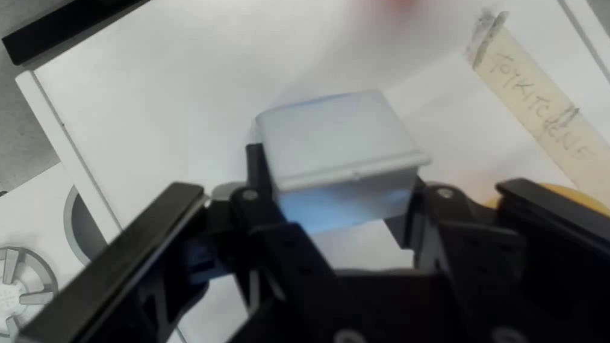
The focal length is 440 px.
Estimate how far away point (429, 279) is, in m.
0.095
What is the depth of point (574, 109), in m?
0.207
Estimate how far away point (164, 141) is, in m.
0.221
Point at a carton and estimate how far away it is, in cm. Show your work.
Pixel: (342, 145)
Edge pixels: (270, 176), (416, 143)
Span in the image = sqrt((416 - 270)**2 + (176 - 143)**2) = 150 px
Real span ~ 4.5 cm
Depth = focal length * real span / span in the image = 440 * 4.5 / 150 = 13.2 cm
